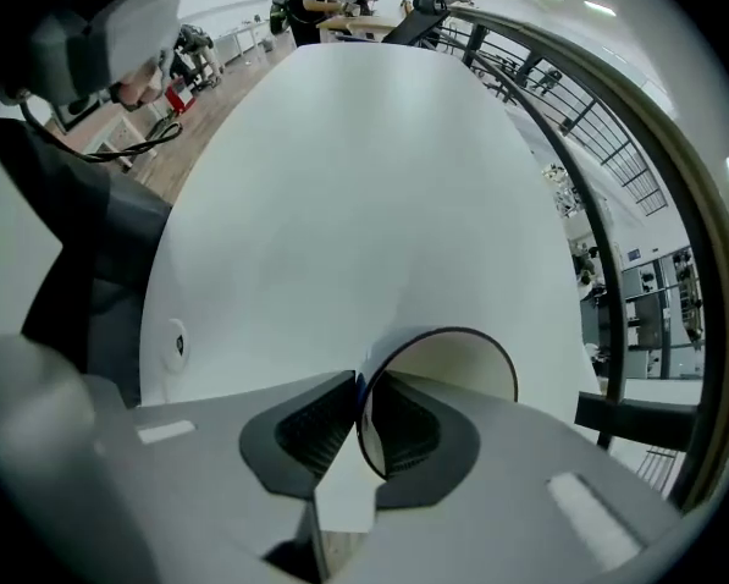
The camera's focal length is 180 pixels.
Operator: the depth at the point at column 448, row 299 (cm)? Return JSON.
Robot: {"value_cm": 18.7}
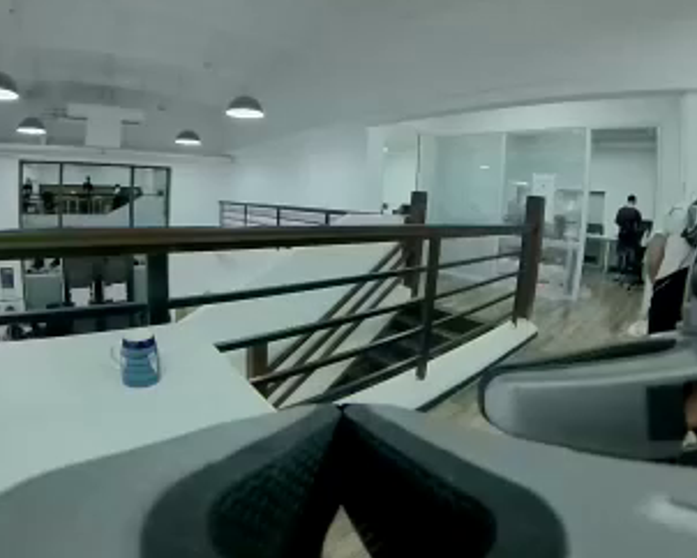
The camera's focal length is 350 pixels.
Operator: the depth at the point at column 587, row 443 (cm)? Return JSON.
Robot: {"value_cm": 11.3}
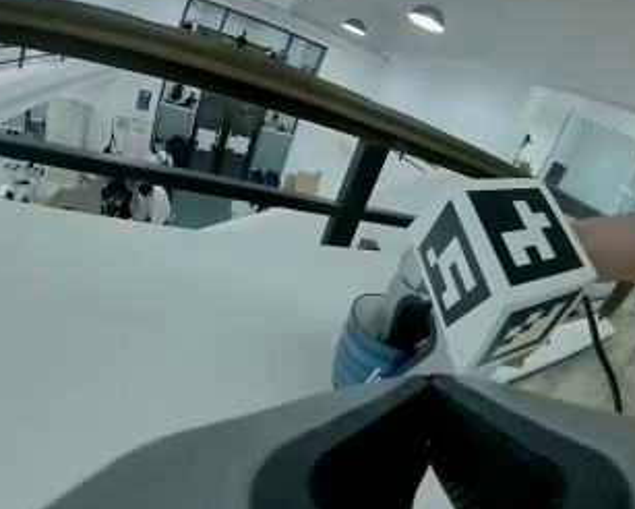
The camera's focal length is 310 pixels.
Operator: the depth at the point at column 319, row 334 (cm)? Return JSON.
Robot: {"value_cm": 39.3}
